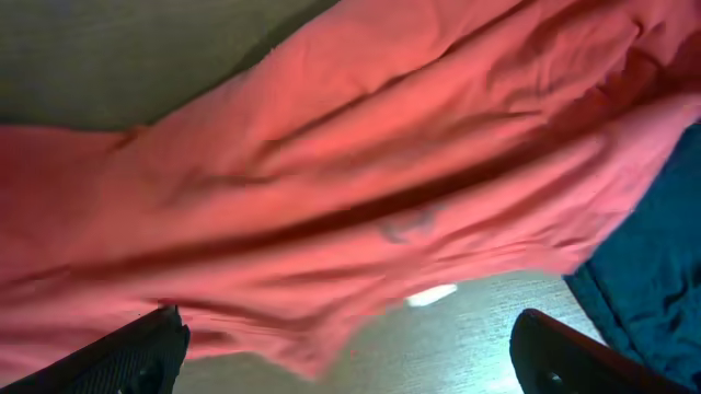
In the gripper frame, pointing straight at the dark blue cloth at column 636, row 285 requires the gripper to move down.
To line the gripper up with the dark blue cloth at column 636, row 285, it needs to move 23.2 centimeters to the right.
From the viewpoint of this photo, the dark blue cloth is 28.3 centimeters away.
